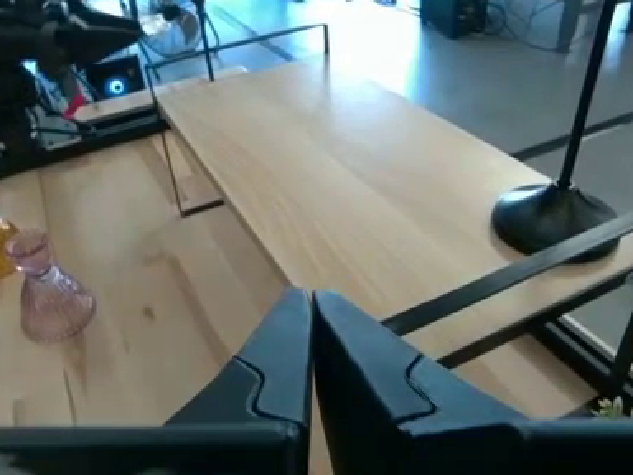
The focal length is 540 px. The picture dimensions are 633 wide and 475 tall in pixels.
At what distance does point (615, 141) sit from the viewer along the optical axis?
2.337 meters

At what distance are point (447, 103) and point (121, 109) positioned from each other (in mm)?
2167

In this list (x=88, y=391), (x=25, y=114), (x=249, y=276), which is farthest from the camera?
(x=25, y=114)

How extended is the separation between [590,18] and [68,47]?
344.1 centimetres

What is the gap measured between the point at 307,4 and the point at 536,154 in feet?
7.939

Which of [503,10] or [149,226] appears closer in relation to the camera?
[149,226]

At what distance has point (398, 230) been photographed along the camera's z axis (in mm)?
337

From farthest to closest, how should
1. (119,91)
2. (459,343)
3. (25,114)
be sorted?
(119,91) → (25,114) → (459,343)

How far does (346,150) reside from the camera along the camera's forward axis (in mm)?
421

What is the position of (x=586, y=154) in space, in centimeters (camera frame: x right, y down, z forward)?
(108.8, -34.0, 226.9)

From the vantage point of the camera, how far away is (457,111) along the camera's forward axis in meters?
2.663

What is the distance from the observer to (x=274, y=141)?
17.33 inches

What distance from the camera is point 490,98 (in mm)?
2758

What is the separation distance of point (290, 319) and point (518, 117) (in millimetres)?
2703

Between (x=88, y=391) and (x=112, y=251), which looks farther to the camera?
(x=112, y=251)

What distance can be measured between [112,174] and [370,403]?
710 mm

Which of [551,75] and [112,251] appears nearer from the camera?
[112,251]

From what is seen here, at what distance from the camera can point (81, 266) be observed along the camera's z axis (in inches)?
21.86

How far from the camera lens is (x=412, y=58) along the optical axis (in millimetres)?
3240

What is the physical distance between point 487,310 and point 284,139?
228 millimetres

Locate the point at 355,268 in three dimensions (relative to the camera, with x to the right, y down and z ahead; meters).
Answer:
(0.021, 0.017, 0.313)

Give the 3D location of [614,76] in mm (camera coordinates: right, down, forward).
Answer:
(1510, -822, 2851)

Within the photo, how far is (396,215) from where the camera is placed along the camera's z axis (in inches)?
13.77
